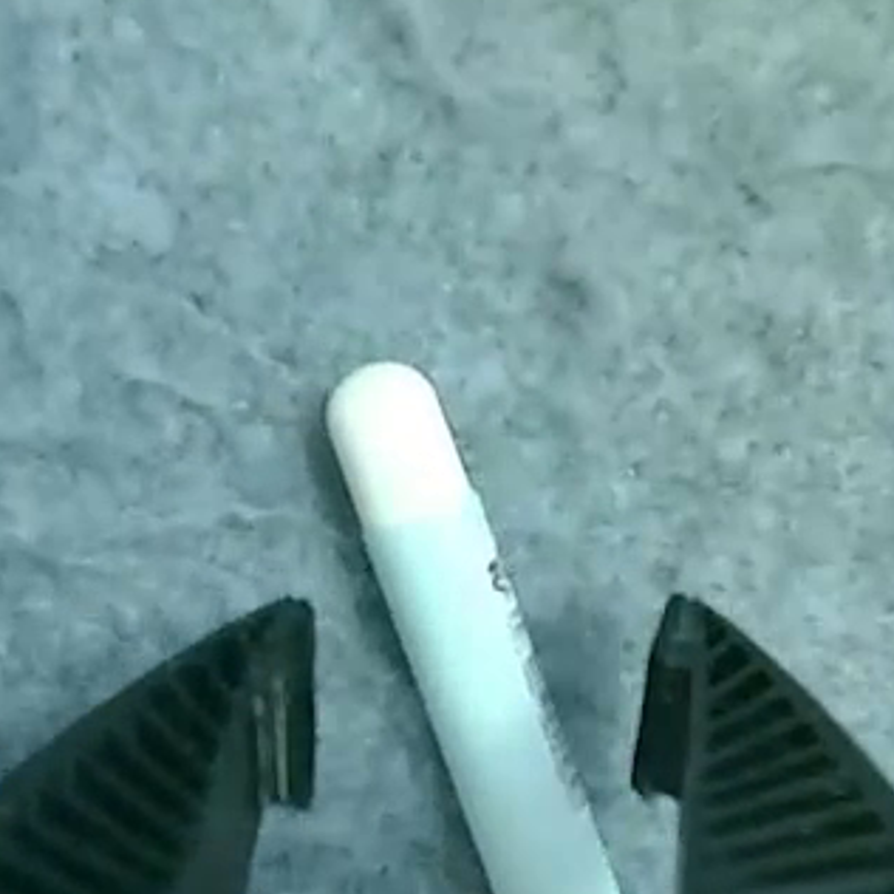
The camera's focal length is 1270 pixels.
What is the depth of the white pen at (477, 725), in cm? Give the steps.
Real size ≈ 1.1 cm
Endpoints: (441, 739), (545, 702)
Size in the image = √((545 − 441)² + (739 − 702)²) = 110 px
Depth = focal length × real size / size in the image = 1270 × 1.1 / 110 = 12.7 cm
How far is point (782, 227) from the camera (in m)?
0.134
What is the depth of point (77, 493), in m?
0.128
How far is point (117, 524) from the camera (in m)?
0.129
